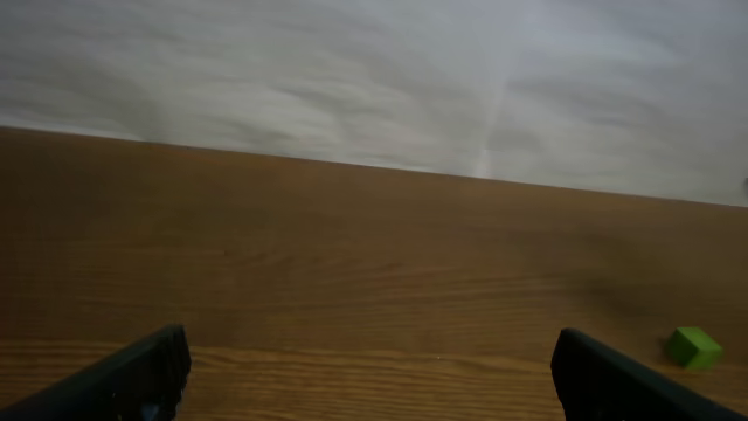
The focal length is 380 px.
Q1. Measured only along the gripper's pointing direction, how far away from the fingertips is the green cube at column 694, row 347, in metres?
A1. 0.199

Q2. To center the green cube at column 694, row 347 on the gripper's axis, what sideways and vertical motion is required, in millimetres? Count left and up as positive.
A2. [-287, -190]

